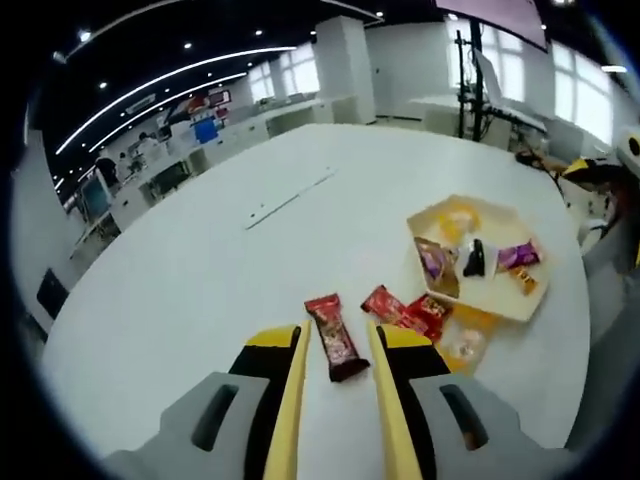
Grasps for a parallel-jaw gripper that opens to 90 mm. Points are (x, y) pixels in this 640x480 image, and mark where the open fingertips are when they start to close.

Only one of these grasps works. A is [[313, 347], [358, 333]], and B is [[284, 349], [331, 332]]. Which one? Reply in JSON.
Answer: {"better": "A", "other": "finger_hits_object"}

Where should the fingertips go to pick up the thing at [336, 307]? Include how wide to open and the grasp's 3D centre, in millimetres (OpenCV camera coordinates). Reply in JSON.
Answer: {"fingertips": [[310, 343], [357, 327]], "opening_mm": 49, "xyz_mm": [-1, 98, 193]}

